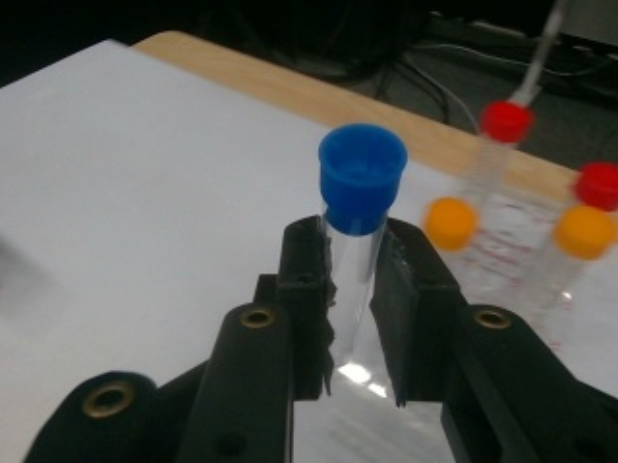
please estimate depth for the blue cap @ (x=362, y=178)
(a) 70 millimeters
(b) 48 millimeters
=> (a)
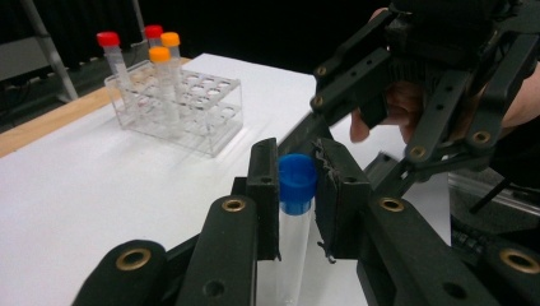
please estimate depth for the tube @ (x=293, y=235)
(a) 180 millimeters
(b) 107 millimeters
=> (b)
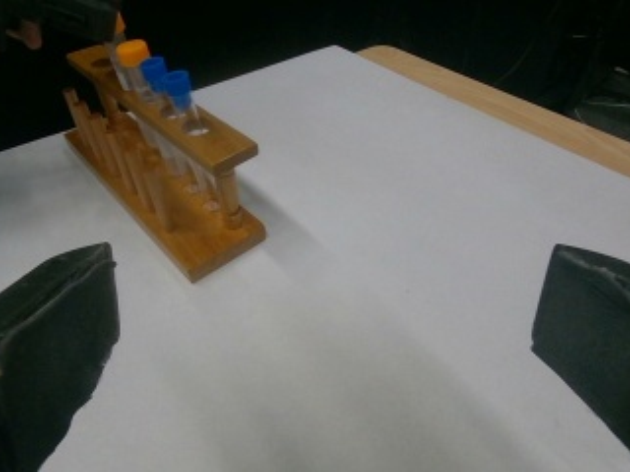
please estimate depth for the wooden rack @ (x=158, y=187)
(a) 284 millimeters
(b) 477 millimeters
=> (a)
